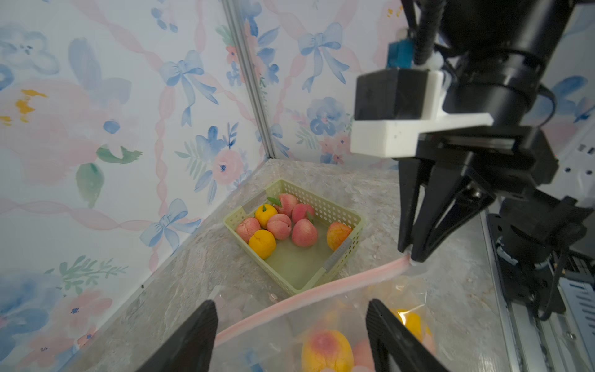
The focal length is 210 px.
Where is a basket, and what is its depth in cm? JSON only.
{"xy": [298, 267], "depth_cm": 47.2}
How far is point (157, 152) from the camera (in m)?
0.554
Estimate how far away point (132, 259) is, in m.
0.526
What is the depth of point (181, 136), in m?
0.606
